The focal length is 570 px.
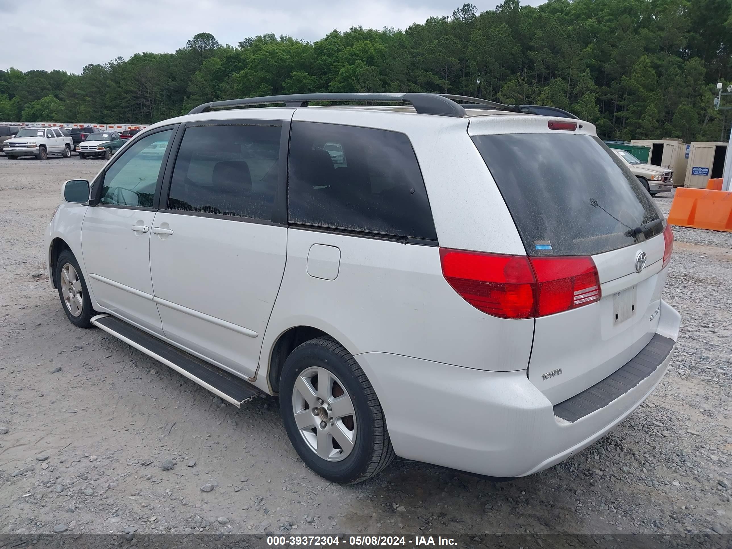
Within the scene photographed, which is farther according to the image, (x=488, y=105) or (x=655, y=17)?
(x=655, y=17)

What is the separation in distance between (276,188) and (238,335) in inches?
34.8

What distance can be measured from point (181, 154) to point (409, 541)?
9.19 feet

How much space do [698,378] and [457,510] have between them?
103 inches

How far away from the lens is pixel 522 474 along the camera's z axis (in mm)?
2387

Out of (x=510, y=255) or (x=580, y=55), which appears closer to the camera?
(x=510, y=255)

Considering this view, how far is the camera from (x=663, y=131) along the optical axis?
5319 centimetres

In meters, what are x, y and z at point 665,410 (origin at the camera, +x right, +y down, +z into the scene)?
(2.03, 0.92, 3.84)

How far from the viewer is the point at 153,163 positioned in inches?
160

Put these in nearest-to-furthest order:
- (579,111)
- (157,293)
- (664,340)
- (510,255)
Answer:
(510,255), (664,340), (157,293), (579,111)

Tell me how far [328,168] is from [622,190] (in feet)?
5.10

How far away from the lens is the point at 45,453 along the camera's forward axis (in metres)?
3.25

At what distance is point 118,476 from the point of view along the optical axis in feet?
10.0

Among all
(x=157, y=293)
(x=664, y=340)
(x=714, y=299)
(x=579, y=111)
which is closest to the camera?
(x=664, y=340)

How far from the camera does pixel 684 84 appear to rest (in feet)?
181

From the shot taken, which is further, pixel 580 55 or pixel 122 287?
pixel 580 55

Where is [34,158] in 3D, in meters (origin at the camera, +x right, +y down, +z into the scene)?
(-20.17, -7.08, 34.50)

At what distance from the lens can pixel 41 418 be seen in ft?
12.0

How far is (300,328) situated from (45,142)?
3693cm

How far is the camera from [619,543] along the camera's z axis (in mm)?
2594

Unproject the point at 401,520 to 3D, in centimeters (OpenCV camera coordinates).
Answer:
(17, 119, 274)

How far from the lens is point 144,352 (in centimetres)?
409

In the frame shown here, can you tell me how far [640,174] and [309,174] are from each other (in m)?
19.8
